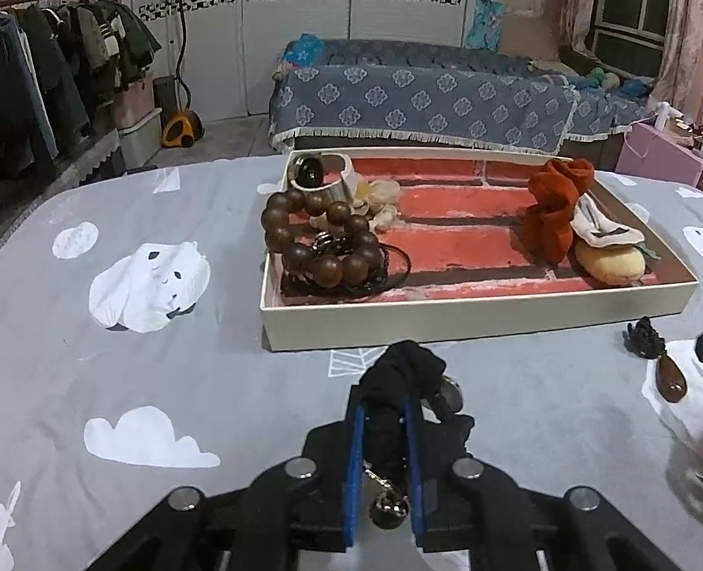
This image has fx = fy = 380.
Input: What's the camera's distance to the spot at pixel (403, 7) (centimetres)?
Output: It's 264.4 centimetres away.
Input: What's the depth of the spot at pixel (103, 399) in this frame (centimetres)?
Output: Roughly 18.6 centimetres from the viewpoint.
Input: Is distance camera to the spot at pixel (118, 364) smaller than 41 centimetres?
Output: yes
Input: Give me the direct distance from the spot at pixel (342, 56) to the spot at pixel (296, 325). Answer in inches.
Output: Roughly 109.6 inches in a straight line.
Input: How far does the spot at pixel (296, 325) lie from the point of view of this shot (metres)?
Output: 0.206 metres, roughly.
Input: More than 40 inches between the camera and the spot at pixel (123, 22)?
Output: yes
